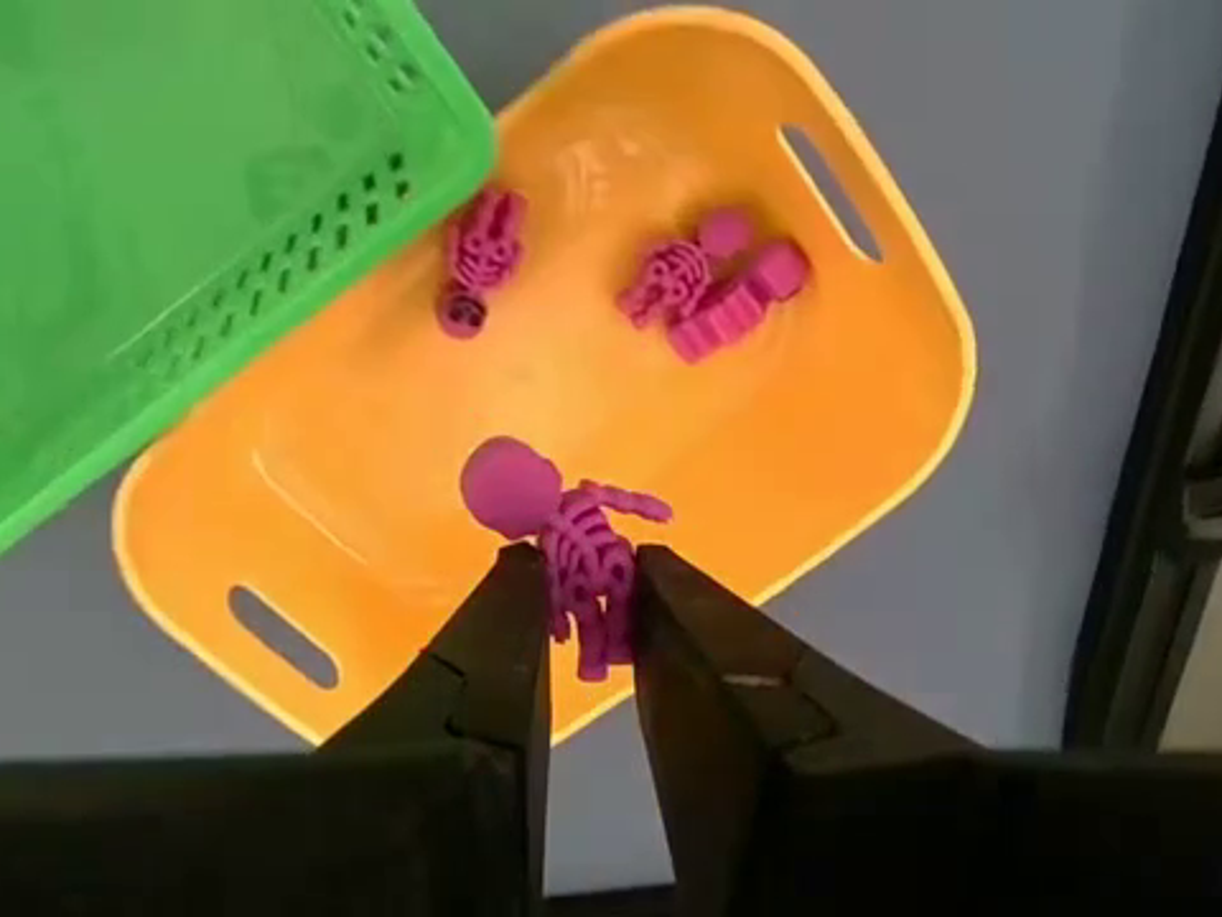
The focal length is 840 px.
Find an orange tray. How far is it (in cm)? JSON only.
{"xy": [291, 500], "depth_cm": 21.6}
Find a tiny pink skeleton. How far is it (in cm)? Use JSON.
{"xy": [518, 505], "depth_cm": 10.8}
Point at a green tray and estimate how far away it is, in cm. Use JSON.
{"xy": [42, 194], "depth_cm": 18.3}
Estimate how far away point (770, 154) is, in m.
0.162
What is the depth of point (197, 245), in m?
0.189
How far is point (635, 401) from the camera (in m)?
0.211
